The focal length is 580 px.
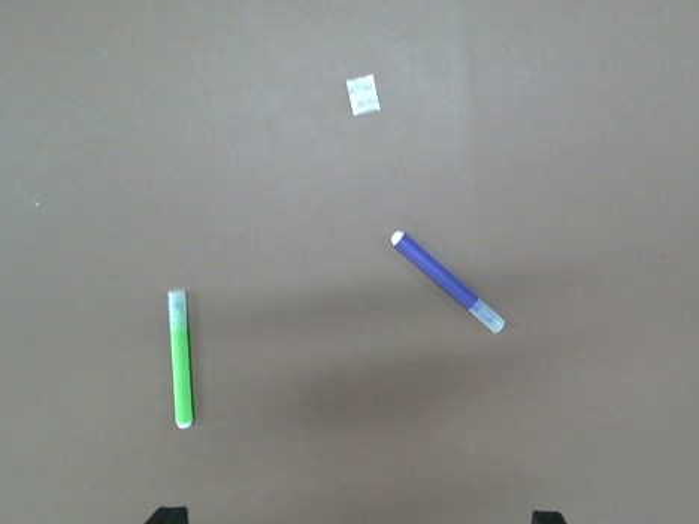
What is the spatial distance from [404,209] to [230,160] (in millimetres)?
158

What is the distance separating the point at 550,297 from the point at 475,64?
0.718ft

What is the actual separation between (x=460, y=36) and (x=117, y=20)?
11.33 inches

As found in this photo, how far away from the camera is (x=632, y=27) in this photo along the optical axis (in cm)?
49.2

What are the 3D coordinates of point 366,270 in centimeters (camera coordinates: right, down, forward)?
(1.6, 0.9, 53.3)

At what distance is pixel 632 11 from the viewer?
490 millimetres

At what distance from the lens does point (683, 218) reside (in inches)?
20.14

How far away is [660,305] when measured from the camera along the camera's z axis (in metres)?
0.52

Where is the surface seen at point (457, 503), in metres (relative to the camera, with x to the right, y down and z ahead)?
(0.109, 0.245, 0.562)

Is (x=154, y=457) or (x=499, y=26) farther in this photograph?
(x=154, y=457)

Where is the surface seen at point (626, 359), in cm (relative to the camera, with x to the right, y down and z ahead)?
(26.8, 9.3, 53.3)

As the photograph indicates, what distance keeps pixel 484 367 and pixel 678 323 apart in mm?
192

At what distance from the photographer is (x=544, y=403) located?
0.54 meters

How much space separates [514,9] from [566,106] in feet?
0.30

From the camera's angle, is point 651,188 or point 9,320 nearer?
point 651,188

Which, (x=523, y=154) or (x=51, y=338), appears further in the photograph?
(x=51, y=338)

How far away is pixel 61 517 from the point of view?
0.58 metres

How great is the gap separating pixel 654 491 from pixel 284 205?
46.7 cm

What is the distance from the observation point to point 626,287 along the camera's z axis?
52.3 centimetres

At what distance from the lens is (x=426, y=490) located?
561 millimetres

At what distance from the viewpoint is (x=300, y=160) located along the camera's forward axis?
522 millimetres
